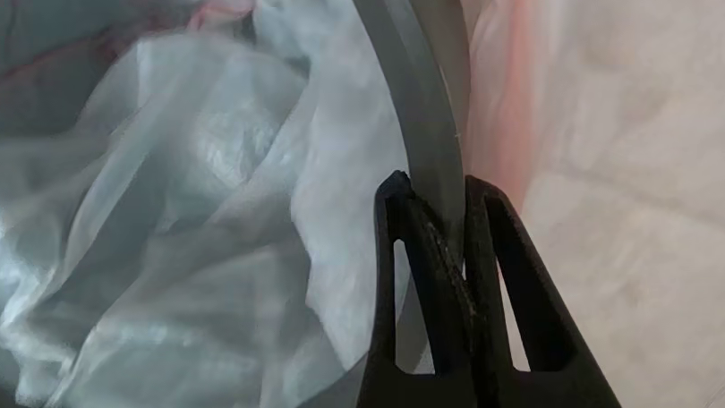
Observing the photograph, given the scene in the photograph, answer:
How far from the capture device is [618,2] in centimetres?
33.9

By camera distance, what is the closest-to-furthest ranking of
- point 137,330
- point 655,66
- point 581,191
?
point 137,330 → point 655,66 → point 581,191

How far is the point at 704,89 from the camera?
351 mm

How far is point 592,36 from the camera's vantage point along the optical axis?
0.354 m

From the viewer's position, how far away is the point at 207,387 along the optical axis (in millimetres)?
199

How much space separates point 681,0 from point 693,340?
0.929 feet

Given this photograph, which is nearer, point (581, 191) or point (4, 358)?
point (4, 358)

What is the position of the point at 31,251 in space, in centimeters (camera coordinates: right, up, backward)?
(-11.4, -1.7, -20.6)

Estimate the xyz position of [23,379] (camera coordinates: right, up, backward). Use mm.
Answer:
(-120, -63, -210)

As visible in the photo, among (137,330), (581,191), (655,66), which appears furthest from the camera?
(581,191)

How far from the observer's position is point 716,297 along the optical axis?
0.430m

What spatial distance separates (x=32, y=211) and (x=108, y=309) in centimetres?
4.3

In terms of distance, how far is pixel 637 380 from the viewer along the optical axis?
1.625 feet

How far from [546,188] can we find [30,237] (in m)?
0.330

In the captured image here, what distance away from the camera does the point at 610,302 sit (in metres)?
0.459

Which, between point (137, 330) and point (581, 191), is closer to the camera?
point (137, 330)

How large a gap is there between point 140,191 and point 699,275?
0.403m

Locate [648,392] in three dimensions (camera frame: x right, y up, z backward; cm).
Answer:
(26.1, -17.2, -50.0)

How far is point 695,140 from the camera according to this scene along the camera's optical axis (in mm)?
370

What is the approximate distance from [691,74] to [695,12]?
0.130 feet

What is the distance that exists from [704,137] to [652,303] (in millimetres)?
151

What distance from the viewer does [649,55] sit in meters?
0.350
